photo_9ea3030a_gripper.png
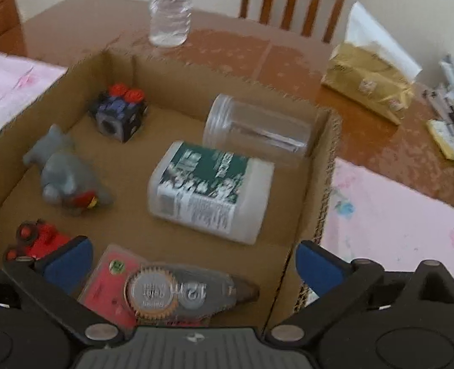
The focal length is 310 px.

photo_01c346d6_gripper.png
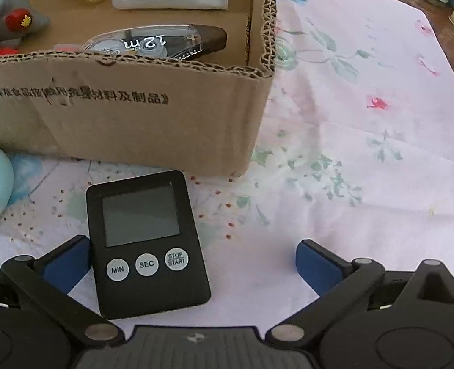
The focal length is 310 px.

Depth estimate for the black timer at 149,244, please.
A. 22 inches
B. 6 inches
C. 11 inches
B.
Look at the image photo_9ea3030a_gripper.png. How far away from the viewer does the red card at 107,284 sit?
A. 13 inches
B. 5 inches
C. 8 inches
C.
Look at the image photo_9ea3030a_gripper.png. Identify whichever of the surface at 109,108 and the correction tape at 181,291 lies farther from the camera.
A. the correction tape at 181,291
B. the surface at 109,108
B.
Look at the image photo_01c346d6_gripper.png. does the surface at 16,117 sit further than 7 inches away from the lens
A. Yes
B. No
B.
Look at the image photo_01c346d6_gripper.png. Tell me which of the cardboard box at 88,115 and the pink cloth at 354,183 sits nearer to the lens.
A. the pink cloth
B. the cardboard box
B.
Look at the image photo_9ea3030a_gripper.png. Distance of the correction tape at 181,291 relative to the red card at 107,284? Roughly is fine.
2 inches
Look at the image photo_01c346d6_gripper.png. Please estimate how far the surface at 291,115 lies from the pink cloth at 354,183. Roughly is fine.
2 inches
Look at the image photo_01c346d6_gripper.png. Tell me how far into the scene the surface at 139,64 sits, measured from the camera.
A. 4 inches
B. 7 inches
A.
